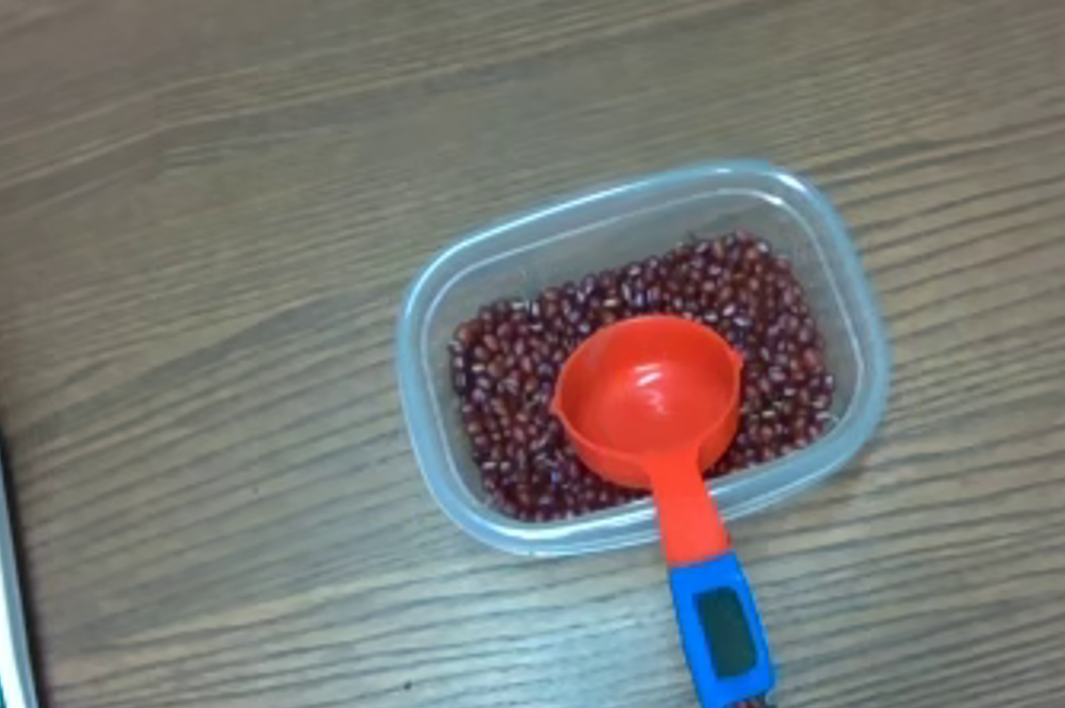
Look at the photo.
[INFO] the blue grip at (725, 639)_width (meters): 0.023
[INFO] the blue grip at (725, 639) maximum length (meters): 0.041
[INFO] closer: the orange scoop at (645, 403) or the blue grip at (725, 639): blue grip
